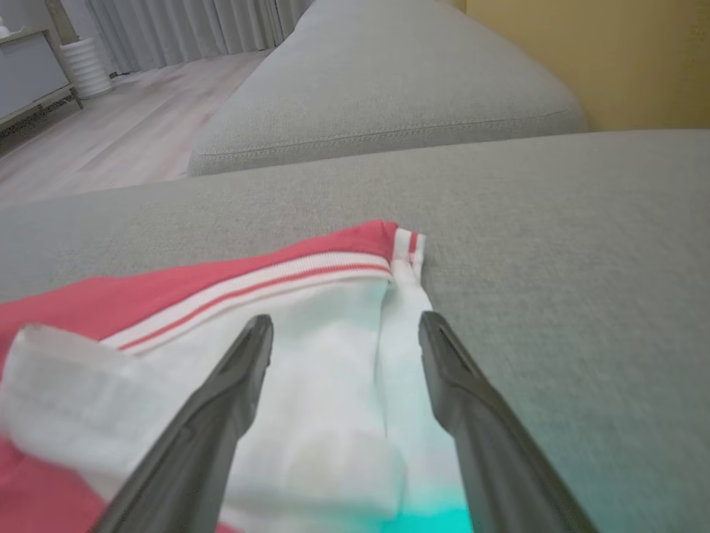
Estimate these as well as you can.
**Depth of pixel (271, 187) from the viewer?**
~0.281 m

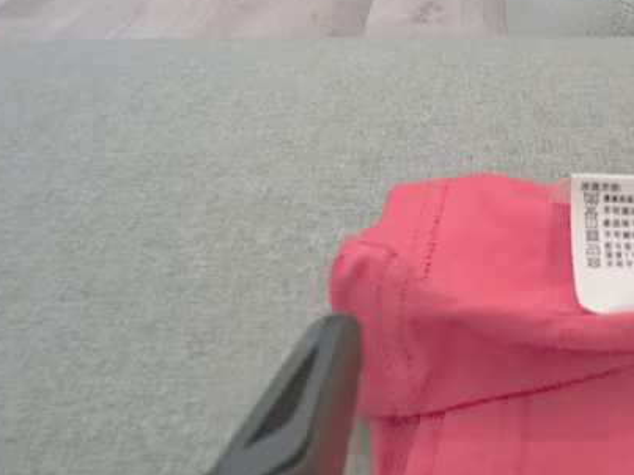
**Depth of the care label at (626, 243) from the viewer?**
~0.169 m

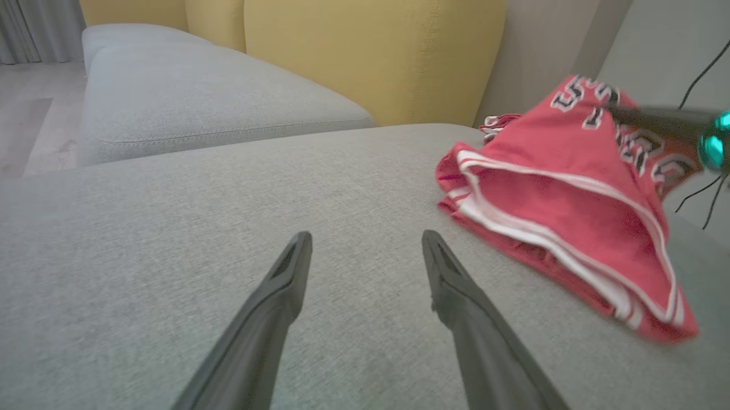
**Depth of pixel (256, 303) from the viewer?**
~0.072 m

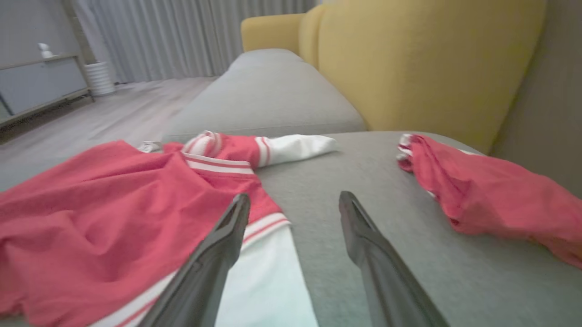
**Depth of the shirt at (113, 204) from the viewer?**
~0.231 m

